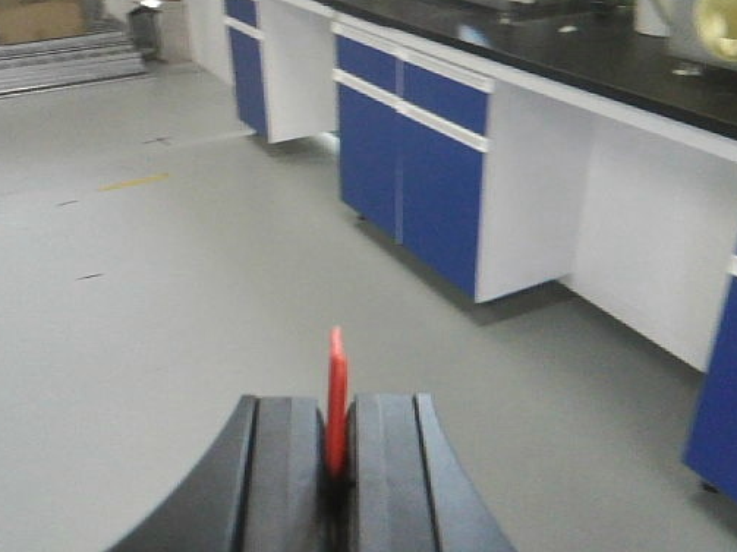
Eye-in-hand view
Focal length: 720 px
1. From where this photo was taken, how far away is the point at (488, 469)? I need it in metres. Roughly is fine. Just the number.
1.49
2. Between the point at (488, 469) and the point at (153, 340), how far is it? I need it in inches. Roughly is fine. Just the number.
36
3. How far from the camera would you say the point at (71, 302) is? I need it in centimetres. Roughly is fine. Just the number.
201
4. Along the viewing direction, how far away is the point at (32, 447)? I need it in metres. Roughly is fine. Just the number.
1.52
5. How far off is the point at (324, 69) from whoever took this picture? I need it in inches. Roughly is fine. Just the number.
113
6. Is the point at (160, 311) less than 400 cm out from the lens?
Yes.
